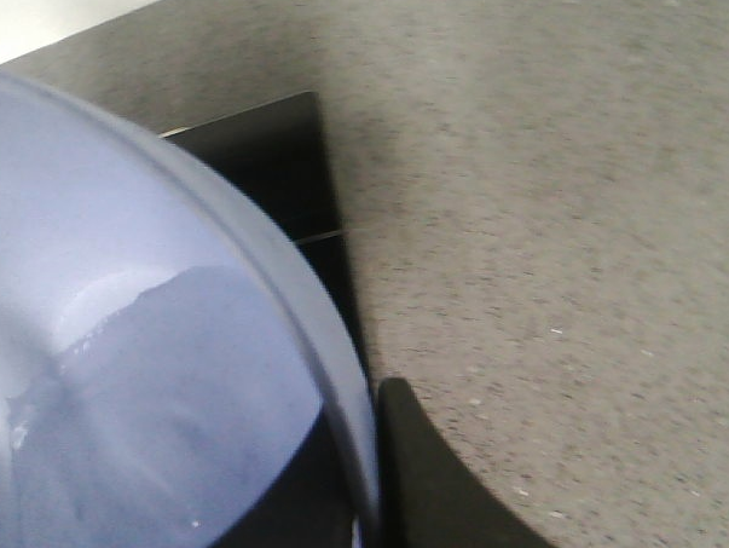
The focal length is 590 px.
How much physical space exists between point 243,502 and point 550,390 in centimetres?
20.2

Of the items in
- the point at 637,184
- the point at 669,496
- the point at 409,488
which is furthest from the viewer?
the point at 637,184

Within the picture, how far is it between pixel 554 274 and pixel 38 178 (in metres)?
0.251

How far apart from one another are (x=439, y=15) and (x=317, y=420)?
1.078 feet

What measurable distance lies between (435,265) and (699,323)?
0.443 ft

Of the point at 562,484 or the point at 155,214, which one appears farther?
the point at 562,484

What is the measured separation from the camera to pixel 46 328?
159mm

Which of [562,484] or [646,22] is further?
[646,22]

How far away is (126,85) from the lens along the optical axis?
428 mm

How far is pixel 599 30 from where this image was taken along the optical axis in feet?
1.094

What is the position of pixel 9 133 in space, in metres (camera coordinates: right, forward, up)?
(-0.077, 0.130, 0.030)

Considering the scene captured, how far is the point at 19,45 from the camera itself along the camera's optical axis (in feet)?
1.445

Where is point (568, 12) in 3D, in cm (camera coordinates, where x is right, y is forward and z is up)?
(11.8, 34.0, 15.1)

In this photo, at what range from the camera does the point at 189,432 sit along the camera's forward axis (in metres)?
0.150

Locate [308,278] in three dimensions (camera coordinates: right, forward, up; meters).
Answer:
(-0.011, 0.117, -0.001)

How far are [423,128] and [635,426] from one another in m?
0.199

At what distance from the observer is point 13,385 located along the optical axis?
161 millimetres

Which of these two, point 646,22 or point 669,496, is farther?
point 646,22

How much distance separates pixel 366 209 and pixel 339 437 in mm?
274

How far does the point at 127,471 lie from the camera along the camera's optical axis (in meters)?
0.153

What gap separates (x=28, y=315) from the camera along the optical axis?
158 mm

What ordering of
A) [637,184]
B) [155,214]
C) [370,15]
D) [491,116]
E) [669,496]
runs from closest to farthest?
[155,214] → [669,496] → [637,184] → [491,116] → [370,15]

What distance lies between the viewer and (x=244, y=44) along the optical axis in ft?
1.325
